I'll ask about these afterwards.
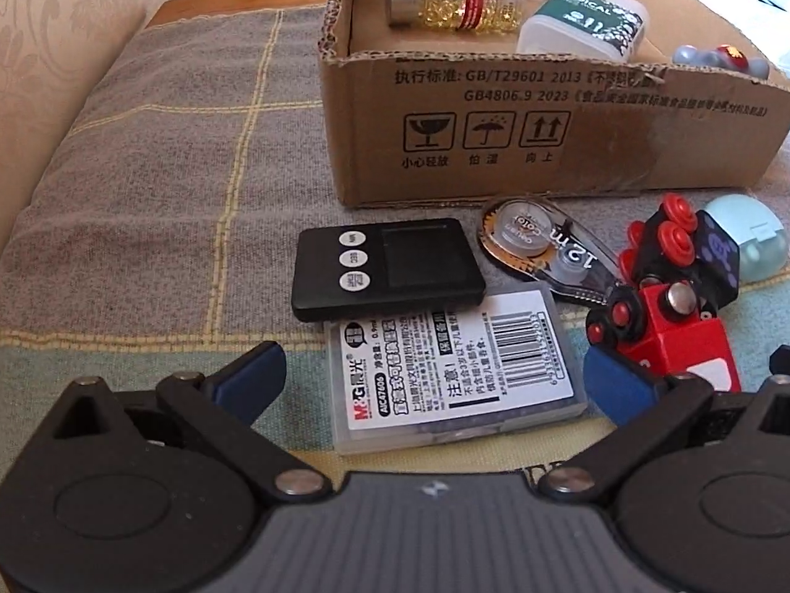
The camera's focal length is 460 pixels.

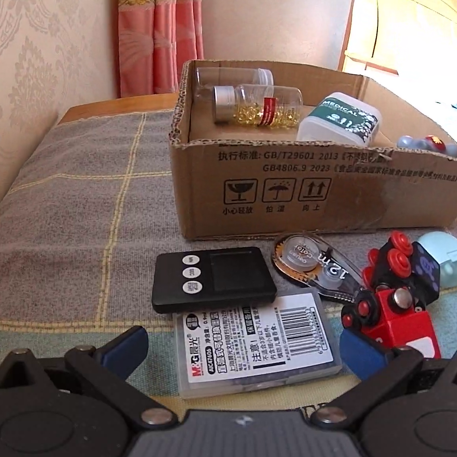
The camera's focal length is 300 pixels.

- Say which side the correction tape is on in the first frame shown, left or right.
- right
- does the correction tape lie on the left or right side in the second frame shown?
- right
